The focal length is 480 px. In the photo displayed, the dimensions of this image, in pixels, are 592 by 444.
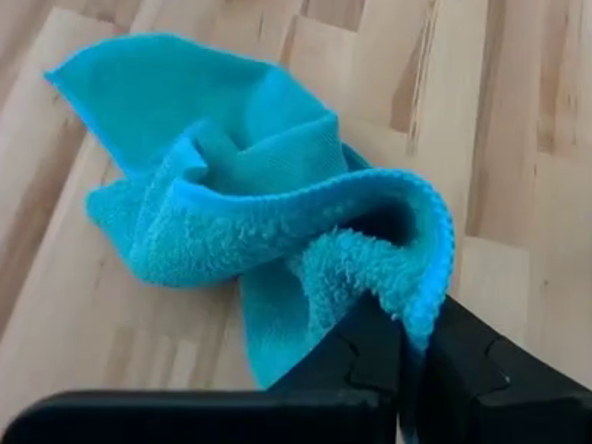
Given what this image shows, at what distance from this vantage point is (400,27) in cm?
31.9

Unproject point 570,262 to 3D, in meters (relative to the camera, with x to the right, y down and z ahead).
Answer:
(0.174, 0.026, 0.282)

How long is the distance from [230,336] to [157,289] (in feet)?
0.145

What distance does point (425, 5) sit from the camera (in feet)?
1.069

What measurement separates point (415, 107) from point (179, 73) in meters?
0.144

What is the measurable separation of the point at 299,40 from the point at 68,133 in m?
0.145

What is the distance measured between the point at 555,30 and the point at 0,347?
398mm

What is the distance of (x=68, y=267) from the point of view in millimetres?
257

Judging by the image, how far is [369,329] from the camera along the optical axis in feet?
0.250

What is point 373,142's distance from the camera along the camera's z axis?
11.52 inches

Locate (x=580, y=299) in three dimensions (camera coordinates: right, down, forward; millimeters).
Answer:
(177, 49, 275)

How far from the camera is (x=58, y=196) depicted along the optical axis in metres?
0.267

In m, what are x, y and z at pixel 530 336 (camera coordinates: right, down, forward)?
(0.138, 0.068, 0.267)

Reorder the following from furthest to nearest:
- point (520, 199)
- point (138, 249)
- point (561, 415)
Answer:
point (520, 199) → point (138, 249) → point (561, 415)

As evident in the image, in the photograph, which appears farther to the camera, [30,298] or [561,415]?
[30,298]

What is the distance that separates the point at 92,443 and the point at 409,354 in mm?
54

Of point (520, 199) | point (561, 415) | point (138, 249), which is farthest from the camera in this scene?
point (520, 199)

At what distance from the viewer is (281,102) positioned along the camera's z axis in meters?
0.275

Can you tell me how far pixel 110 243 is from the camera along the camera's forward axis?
261mm

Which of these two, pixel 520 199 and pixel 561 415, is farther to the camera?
pixel 520 199

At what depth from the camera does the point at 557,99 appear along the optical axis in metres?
0.316

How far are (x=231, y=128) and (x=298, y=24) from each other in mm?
91

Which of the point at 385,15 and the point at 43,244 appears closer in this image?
the point at 43,244
